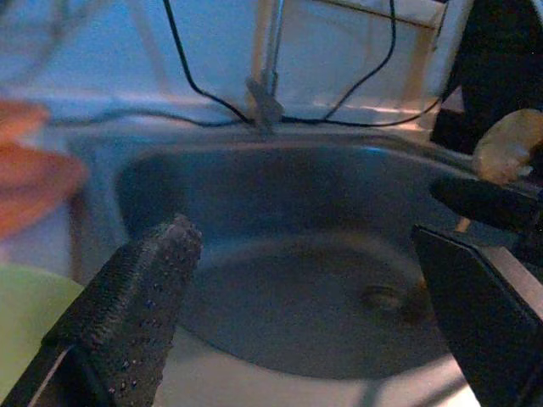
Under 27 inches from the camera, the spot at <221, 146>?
yes
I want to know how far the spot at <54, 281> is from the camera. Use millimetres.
approx. 153 millimetres
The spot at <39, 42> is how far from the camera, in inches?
approx. 14.8 inches
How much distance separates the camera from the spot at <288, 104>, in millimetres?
approx. 580 millimetres
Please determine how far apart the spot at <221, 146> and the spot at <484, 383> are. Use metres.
approx. 0.408 metres
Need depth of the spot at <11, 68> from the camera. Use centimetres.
approx. 37.7 centimetres
